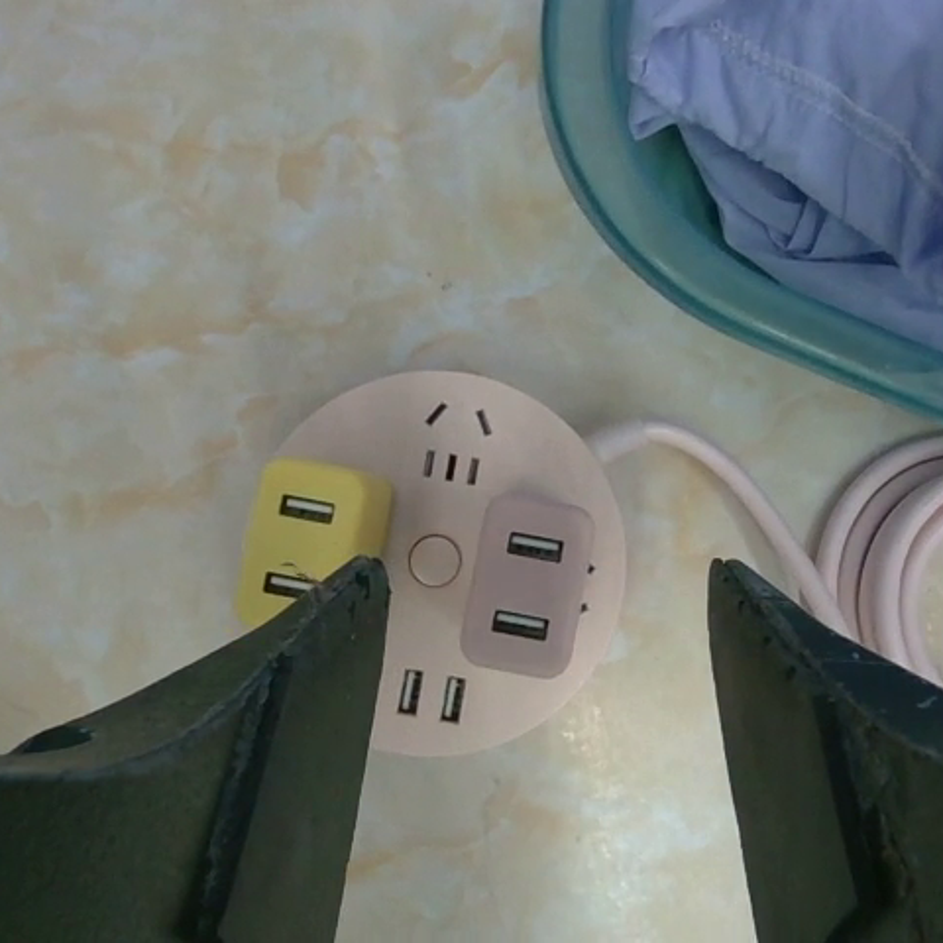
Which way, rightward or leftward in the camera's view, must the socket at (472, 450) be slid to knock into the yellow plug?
Leftward
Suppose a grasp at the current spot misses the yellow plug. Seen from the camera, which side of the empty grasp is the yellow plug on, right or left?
Left
